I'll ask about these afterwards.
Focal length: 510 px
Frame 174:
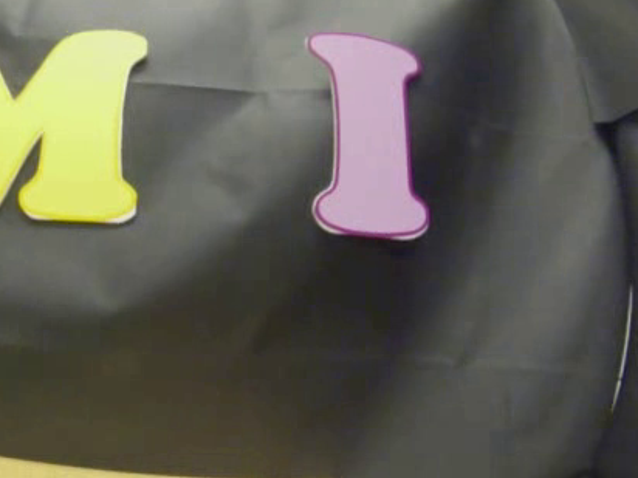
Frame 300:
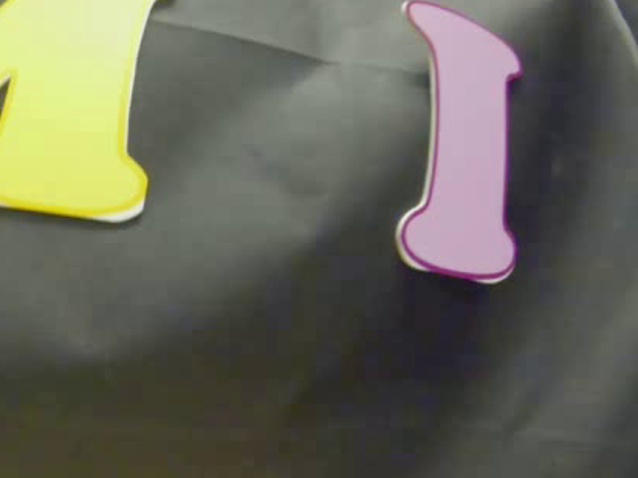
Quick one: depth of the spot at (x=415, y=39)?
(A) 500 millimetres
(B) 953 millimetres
(A)
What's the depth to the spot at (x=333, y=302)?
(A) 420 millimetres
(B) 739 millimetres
(A)
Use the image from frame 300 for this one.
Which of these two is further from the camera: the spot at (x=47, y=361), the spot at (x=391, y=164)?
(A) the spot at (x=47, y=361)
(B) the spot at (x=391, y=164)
(B)
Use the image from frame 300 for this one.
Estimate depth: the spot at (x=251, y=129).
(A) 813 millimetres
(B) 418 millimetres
(B)
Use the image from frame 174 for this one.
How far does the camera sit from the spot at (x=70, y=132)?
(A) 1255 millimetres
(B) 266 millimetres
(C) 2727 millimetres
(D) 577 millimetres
(D)
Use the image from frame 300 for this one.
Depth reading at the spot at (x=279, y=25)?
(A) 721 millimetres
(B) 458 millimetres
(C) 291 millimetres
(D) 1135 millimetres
(B)
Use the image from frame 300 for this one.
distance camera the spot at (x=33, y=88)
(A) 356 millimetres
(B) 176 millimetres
(A)
